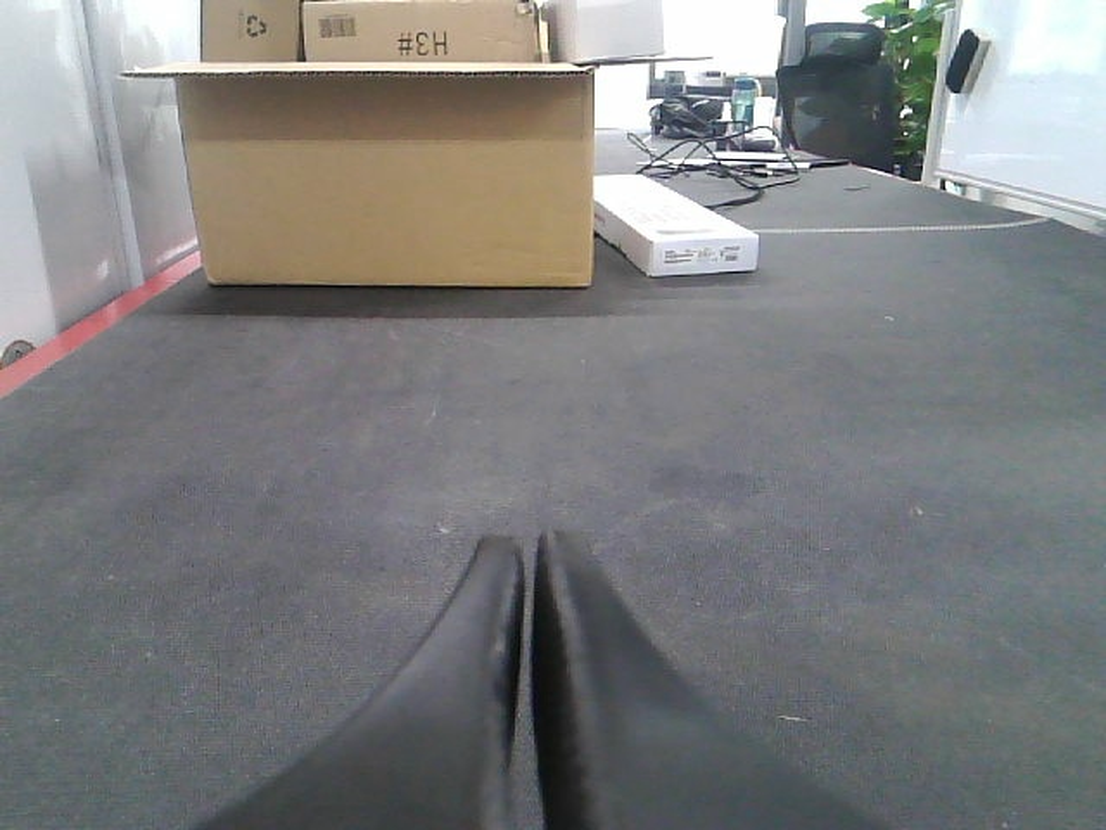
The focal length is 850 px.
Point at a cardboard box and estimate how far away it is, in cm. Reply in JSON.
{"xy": [339, 173], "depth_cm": 94.3}
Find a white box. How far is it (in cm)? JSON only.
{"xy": [666, 234], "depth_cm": 106.7}
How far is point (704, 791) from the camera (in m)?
0.06
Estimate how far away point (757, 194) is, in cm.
161.0
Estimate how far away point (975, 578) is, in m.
0.44
